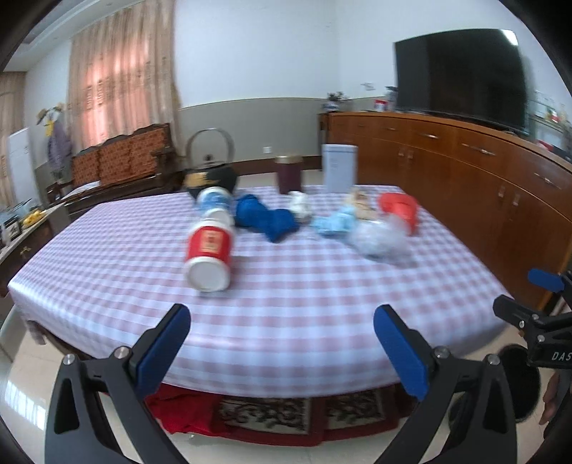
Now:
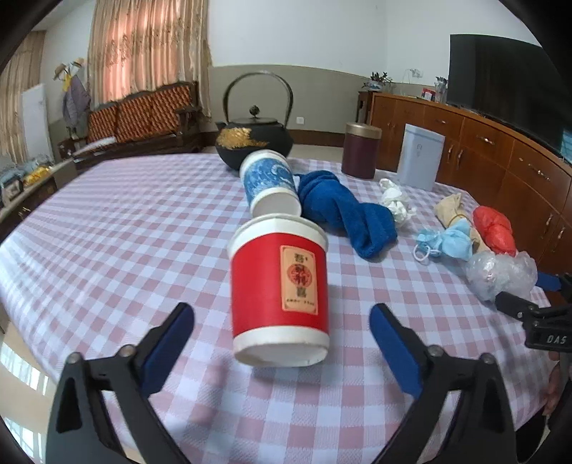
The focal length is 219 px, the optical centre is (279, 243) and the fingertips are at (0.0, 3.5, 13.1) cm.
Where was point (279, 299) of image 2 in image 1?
[200, 248]
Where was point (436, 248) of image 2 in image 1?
[326, 228]
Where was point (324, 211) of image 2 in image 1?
[245, 218]
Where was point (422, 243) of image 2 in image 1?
[317, 228]
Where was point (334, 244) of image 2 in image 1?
[252, 237]
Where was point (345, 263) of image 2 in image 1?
[256, 246]
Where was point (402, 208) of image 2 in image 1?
[302, 208]
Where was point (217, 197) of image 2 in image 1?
[187, 221]
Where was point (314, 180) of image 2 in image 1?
[242, 201]
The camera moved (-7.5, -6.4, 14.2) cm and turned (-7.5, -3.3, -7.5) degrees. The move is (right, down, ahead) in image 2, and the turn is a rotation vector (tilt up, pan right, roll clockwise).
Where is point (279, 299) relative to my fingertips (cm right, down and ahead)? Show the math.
Same point in image 1: (200, 248)
Lens distortion: small
Without the rotation = (200, 248) rotated by (7.5, 3.3, 7.5) degrees = (215, 210)
Shift in y = 210 - 299 = -89 px
Pixels from centre = 210 - 243 = -33 px
Depth = (focal length * move down - pixels from centre * move ahead) / shift = (219 * (-6.4) - (-33) * 14.2) / (-89) = (-1401.6 - (-468.6)) / (-89) = -933 / (-89) = 10.5 cm
Right of the camera = (x - centre x) * depth / focal length = (279 - 279) * 10.5 / 219 = 0.0 cm
Down from the camera = (y - centre y) * depth / focal length = (299 - 243) * 10.5 / 219 = 2.7 cm
From the fingertips = (right, down, depth) - fingertips = (0.0, 2.7, 10.5) - (0.0, 3.5, 13.1) = (0.0, -0.8, -2.6) cm
Would closing now pinch that exact spot? maybe
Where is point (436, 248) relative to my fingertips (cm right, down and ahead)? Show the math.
Same point in image 1: (326, 228)
Lens distortion: too large to triangulate
Depth ~ 19.5 cm
Right of the camera ~ 17.3 cm
Down from the camera ~ 0.6 cm
From the fingertips = (right, down, depth) - fingertips = (17.3, 0.6, 19.5) - (0.0, 3.5, 13.1) = (17.3, -2.9, 6.4) cm
Would closing now pinch that exact spot? no
